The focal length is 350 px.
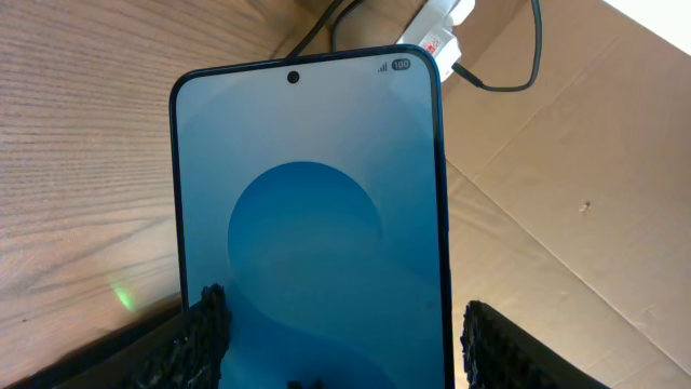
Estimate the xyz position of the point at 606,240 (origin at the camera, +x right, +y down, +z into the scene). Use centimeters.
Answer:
(51.6, 9.0, 69.3)

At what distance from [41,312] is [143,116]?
188 mm

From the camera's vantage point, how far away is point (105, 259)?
27.6cm

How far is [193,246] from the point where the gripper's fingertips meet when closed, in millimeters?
46

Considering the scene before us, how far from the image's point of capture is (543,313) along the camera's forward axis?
755 mm

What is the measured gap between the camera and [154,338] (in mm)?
71

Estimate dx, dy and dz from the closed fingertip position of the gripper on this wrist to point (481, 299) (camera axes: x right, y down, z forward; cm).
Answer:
(30.9, 20.8, 71.4)

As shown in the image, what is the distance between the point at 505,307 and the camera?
788mm

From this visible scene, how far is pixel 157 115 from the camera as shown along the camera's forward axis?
0.208 metres

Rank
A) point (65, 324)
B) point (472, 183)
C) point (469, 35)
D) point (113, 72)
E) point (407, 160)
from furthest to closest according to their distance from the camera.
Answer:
point (472, 183) > point (469, 35) > point (65, 324) > point (113, 72) > point (407, 160)

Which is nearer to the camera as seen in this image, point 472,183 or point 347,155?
point 347,155

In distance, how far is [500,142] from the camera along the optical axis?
2.503ft

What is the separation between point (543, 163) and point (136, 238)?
0.740 metres

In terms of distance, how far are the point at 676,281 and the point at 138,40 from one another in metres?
0.896

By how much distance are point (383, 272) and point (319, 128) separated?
0.130 ft

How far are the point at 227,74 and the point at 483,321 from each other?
9.1cm

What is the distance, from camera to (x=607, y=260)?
2.282ft

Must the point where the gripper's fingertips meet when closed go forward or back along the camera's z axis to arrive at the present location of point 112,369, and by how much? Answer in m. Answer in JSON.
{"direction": "back", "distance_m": 0.035}

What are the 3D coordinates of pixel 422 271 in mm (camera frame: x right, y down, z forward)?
(18, 19, 86)

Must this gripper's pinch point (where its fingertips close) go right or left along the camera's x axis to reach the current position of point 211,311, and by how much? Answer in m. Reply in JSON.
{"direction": "left", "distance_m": 0.035}

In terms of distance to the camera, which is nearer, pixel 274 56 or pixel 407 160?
pixel 407 160

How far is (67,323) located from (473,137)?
75.4 cm

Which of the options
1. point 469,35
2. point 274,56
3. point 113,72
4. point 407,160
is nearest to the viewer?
point 407,160

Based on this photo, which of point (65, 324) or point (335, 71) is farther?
point (65, 324)

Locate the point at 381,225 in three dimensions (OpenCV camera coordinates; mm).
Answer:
(8, 7, 86)

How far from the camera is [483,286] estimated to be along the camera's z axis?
805 millimetres

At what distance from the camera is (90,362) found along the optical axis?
1.252 feet
